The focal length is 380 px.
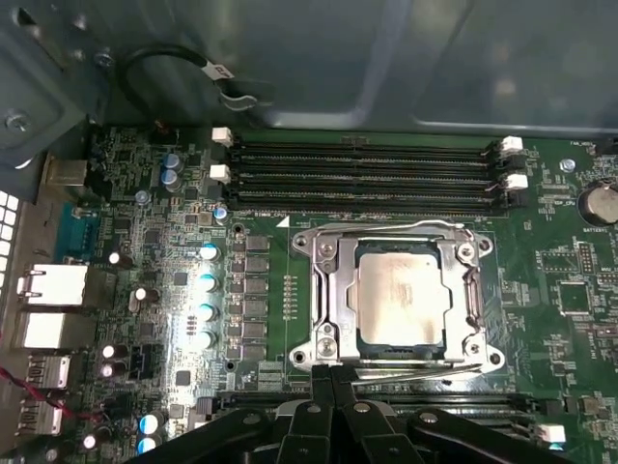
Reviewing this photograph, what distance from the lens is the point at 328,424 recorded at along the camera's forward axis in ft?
0.338

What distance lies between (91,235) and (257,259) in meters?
0.083

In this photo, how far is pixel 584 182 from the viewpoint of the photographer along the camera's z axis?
0.208 metres

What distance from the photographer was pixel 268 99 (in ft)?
0.625

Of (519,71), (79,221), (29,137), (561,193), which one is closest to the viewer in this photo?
(29,137)

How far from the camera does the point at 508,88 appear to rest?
0.175 m

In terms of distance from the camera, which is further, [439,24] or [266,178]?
[266,178]

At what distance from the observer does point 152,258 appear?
190 millimetres

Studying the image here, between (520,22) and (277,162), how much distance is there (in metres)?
0.119

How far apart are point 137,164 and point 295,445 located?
0.165m

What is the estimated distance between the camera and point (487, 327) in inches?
7.39

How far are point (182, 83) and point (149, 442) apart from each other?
159 millimetres

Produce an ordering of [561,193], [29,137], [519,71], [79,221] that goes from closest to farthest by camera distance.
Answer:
[29,137] → [519,71] → [79,221] → [561,193]

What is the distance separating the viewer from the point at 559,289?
0.194 metres

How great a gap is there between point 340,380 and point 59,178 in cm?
15.0

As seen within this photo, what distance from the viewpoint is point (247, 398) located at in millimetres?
170

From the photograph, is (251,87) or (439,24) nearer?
(439,24)

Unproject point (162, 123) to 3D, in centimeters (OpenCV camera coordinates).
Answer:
(-7.2, -5.7, 19.2)

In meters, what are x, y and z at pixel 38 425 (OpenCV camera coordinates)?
(-0.111, 0.078, 0.156)

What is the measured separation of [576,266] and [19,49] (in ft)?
0.834

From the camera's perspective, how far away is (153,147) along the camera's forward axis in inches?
8.03

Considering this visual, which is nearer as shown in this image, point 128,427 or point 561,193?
point 128,427

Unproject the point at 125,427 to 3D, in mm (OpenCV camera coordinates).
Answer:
(-82, 86, 171)
